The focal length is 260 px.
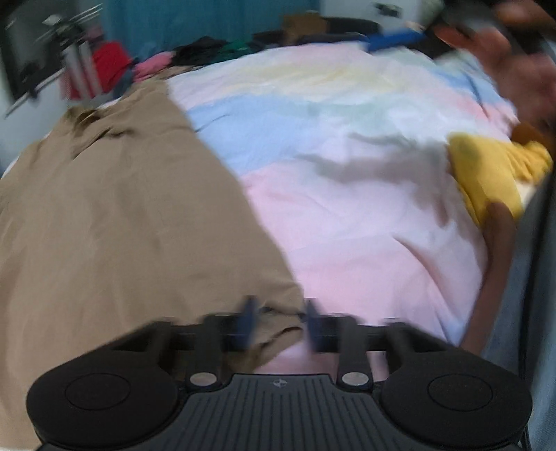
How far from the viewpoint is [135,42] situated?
0.996 meters

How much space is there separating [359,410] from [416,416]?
0.014 m

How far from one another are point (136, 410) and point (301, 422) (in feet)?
0.126

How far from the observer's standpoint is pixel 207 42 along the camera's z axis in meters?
1.117

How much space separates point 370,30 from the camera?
116.8cm

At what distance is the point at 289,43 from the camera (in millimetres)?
1351

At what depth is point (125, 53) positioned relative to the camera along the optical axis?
91.7 cm

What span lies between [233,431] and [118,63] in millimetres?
1534

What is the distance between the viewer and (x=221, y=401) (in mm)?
53

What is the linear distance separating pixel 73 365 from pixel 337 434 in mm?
75

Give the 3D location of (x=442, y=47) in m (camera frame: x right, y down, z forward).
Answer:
(0.144, -0.172, 0.146)

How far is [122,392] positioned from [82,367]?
0.019 meters

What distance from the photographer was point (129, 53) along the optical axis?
1018 mm

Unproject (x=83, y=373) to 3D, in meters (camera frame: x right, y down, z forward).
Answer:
(-0.056, 0.038, 0.050)

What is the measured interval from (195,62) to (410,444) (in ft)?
5.005

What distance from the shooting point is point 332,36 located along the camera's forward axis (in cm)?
102.6

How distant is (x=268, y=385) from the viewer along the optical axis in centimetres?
5.9

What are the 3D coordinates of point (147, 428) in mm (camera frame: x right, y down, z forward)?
(-28, 40, 39)
